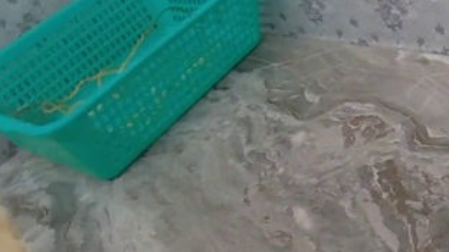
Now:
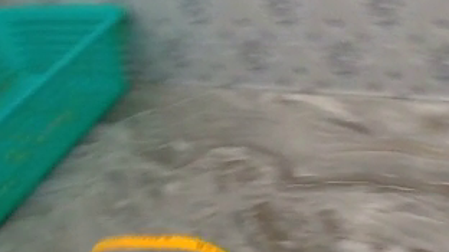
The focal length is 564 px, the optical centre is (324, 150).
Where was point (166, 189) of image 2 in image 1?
[294, 138]
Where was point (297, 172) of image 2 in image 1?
[428, 132]
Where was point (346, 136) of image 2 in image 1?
out of view
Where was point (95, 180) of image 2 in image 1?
[227, 124]
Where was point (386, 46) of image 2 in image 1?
out of view
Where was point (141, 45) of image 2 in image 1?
out of view
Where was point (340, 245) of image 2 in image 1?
out of view
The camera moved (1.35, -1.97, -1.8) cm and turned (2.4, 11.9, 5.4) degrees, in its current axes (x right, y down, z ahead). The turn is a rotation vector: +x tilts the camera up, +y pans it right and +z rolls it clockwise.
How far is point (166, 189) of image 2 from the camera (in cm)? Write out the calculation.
Match in image 1: (294, 138)
Lens distortion: small
Corrected for the turn = (294, 138) rotated by (-2.4, -11.9, -5.4) degrees = (174, 170)
Parallax in y = 170 - 189 = -19 px
Pixels from centre = 170 - 150 = 20 px
Depth = (focal length · move down - pixels from centre · move ahead) / parallax = (564 · (-1.97) - 20 · (-1.8)) / (-19) = (-1111.08 - (-36)) / (-19) = -1075.08 / (-19) = 56.6 cm
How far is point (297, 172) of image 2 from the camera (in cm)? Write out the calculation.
Match in image 1: (428, 132)
Lens distortion: small
Corrected for the turn = (428, 132) rotated by (-2.4, -11.9, -5.4) degrees = (309, 152)
Parallax in y = 152 - 172 = -20 px
Pixels from centre = 152 - 150 = 2 px
Depth = (focal length · move down - pixels from centre · move ahead) / parallax = (564 · (-1.97) - 2 · (-1.8)) / (-20) = (-1111.08 - (-3.6)) / (-20) = -1107.48 / (-20) = 55.4 cm
